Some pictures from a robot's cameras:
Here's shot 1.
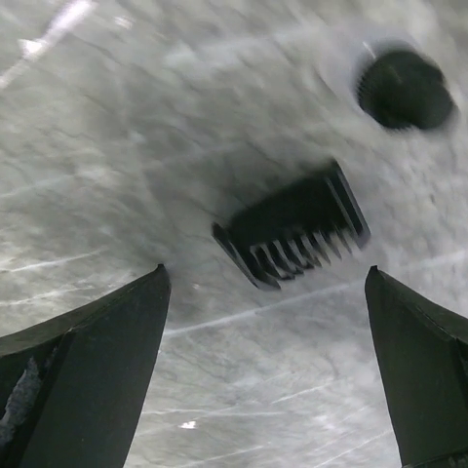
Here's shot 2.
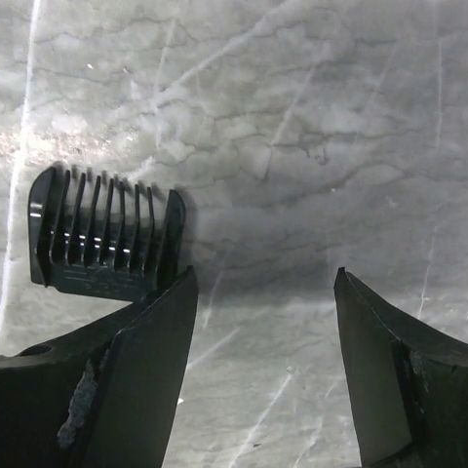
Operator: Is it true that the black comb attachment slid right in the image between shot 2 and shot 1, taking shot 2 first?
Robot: yes
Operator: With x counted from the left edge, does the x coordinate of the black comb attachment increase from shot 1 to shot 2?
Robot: no
